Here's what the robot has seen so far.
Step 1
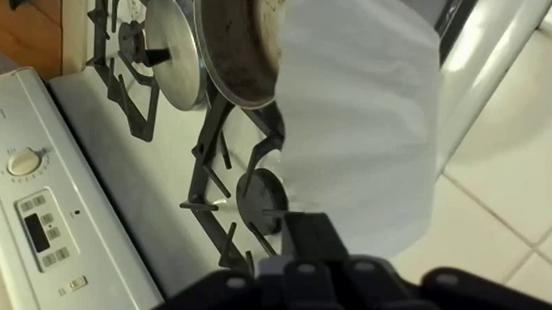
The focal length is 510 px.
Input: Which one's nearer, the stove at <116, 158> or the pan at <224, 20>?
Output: the pan
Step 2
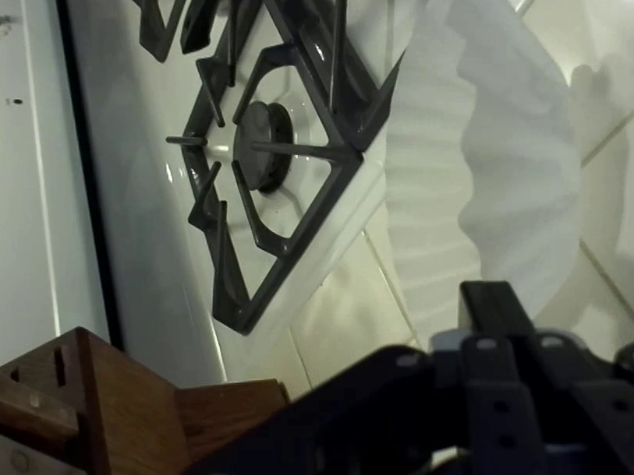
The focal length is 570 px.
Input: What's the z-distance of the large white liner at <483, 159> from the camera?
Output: 19.6 centimetres
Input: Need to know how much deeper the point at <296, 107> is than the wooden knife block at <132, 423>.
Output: 15.5 centimetres
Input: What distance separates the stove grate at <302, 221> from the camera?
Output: 43.1 centimetres
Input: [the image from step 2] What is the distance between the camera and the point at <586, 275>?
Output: 23.0 centimetres
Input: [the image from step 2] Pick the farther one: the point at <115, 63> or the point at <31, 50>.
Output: the point at <115, 63>
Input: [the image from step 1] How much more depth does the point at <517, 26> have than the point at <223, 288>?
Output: 21.6 centimetres
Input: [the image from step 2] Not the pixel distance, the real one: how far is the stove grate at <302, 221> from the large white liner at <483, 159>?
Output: 24.5 centimetres
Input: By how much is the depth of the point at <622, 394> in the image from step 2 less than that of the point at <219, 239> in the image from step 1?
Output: 55.6 centimetres
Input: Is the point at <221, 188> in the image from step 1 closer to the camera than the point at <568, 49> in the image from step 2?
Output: no
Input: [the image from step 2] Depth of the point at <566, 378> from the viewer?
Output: 10.5 centimetres
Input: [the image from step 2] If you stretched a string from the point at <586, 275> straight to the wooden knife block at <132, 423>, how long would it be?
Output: 24.0 centimetres
